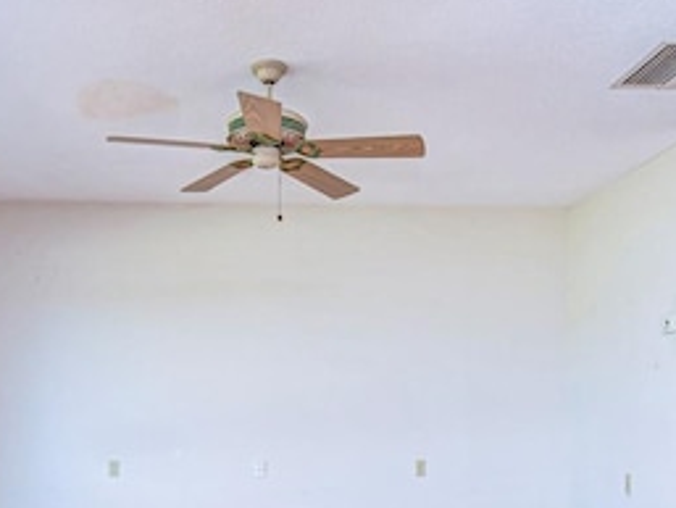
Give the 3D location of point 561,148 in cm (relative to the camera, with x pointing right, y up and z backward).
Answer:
(119, 54, -447)

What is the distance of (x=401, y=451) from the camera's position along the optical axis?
5.42 meters

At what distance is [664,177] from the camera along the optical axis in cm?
460

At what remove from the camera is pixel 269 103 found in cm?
282

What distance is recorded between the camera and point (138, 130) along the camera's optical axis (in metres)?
3.93

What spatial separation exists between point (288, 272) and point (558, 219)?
201cm

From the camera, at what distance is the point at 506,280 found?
5.73 m

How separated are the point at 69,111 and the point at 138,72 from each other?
2.01 ft

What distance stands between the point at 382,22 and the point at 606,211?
2.89 meters

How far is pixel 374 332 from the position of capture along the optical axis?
554cm

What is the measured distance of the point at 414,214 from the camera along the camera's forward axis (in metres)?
5.71

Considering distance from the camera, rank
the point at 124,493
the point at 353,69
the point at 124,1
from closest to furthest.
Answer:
1. the point at 124,1
2. the point at 353,69
3. the point at 124,493

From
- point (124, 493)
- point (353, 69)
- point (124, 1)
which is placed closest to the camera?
point (124, 1)

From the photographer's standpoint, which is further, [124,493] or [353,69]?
[124,493]

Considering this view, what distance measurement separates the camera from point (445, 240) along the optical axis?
5.72 m

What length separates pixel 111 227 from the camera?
17.7ft

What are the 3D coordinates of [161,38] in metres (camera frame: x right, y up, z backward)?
(-0.67, 0.79, -2.96)

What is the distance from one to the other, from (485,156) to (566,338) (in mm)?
1818

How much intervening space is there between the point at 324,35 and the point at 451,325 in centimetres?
307

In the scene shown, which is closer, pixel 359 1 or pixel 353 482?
pixel 359 1

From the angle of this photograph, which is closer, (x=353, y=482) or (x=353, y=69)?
(x=353, y=69)

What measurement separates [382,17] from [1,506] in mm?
4188

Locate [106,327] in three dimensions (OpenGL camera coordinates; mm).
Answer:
(-1661, -533, -5296)
